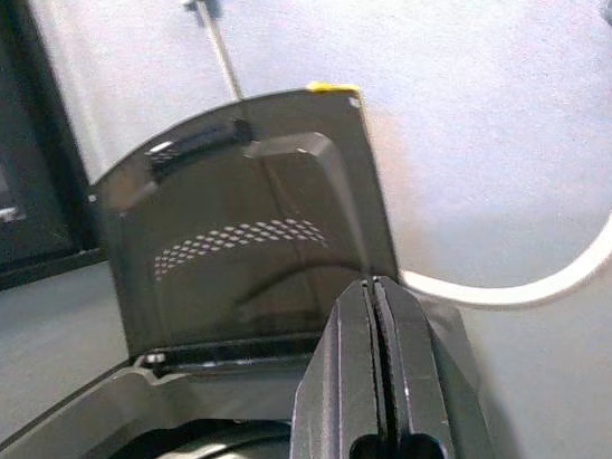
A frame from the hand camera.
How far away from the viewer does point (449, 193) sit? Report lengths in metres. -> 0.57 m.
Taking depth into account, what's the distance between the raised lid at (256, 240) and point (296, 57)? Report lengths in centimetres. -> 28 cm.
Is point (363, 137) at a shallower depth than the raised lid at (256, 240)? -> Yep.
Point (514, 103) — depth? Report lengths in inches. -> 20 in.
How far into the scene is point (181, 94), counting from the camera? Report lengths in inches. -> 29 in.
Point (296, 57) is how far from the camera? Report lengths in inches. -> 25 in.
